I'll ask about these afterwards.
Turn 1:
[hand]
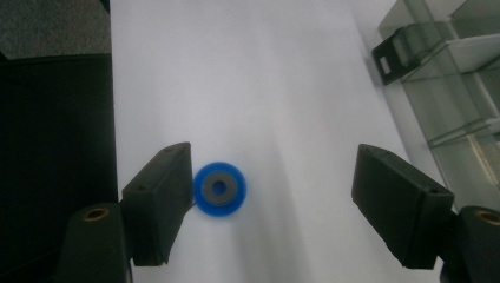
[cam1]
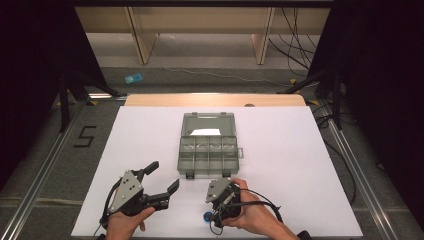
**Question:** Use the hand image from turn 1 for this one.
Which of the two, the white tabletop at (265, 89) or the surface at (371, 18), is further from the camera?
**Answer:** The surface at (371, 18).

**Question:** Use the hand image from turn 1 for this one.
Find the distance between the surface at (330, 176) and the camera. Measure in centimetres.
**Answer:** Roughly 15.2cm.

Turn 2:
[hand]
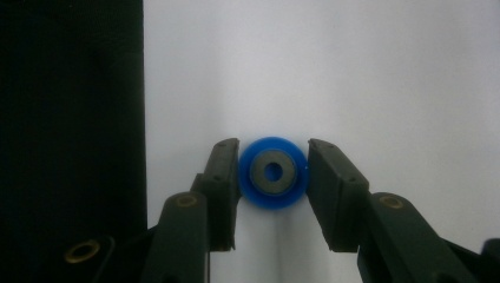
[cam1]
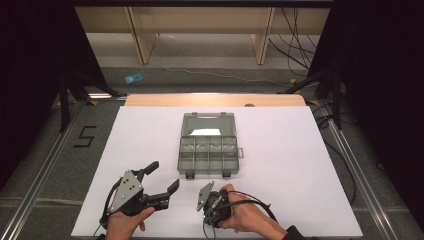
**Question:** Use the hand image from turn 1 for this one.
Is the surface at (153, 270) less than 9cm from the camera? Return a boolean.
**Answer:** False

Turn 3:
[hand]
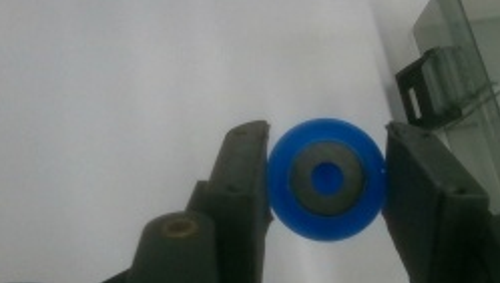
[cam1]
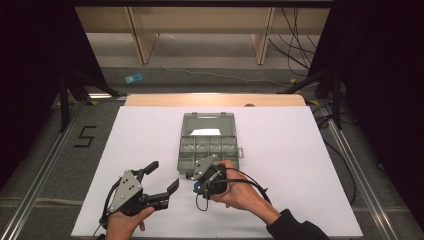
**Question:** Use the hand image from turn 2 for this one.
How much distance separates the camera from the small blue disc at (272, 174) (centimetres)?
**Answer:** Roughly 10.3cm.

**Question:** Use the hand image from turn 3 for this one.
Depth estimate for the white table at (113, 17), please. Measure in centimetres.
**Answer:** Roughly 18.4cm.

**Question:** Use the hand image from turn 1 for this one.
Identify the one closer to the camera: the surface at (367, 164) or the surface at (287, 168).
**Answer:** The surface at (367, 164).

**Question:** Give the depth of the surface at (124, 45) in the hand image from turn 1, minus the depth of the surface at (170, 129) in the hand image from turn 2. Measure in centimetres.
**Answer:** 5.1cm.

